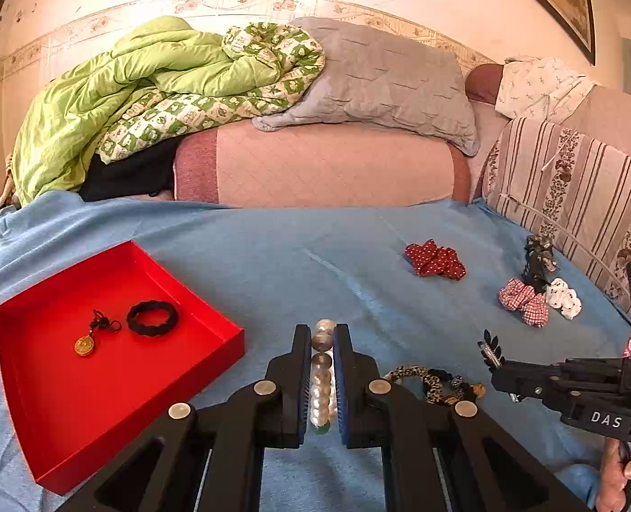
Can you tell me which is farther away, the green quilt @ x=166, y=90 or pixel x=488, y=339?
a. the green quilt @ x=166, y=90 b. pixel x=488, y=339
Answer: a.
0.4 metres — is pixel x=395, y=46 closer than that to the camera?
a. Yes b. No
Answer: b.
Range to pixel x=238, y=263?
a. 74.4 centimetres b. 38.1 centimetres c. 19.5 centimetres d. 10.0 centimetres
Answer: b.
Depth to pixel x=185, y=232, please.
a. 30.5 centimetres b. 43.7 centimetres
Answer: b.
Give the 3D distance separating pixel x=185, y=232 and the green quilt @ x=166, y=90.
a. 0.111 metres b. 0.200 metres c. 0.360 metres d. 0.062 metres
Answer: c.
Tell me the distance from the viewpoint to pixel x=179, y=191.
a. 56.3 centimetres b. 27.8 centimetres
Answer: a.
